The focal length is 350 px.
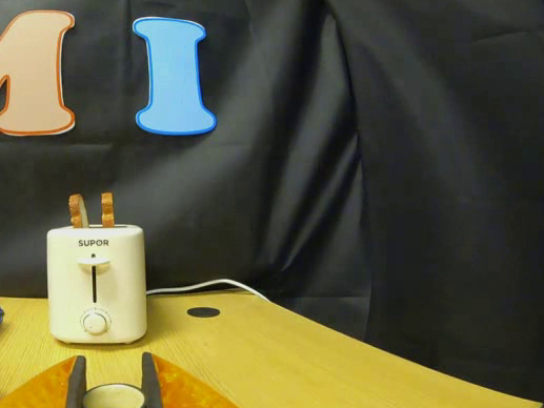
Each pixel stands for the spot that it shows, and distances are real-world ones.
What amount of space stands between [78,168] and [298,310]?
1.924 feet

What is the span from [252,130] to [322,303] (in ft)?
1.460

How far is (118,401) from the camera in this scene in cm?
9.9

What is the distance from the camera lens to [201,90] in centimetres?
66.6

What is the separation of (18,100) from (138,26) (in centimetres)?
32.0

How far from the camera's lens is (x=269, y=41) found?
741 millimetres

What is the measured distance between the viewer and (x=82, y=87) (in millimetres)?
541

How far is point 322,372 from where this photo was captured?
32.2 centimetres

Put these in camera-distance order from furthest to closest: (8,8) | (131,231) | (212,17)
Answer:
1. (212,17)
2. (8,8)
3. (131,231)

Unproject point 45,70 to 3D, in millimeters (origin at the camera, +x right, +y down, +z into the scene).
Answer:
(-405, -308, 496)

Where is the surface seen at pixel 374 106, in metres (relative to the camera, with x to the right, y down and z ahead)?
(0.241, -0.228, 0.696)

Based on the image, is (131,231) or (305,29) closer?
(131,231)

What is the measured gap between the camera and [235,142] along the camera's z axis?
678 mm

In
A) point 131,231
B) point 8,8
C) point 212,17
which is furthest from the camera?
point 212,17

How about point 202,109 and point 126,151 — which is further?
point 202,109

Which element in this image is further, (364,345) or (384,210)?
(384,210)

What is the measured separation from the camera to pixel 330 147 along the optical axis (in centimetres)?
72.7

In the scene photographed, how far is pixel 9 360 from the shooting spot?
0.837ft

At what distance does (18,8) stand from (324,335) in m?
0.891

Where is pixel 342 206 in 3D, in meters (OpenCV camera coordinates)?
(0.157, 0.006, 0.733)

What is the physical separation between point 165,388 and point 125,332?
312mm

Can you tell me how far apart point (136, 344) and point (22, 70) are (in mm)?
600

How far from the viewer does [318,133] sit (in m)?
0.725
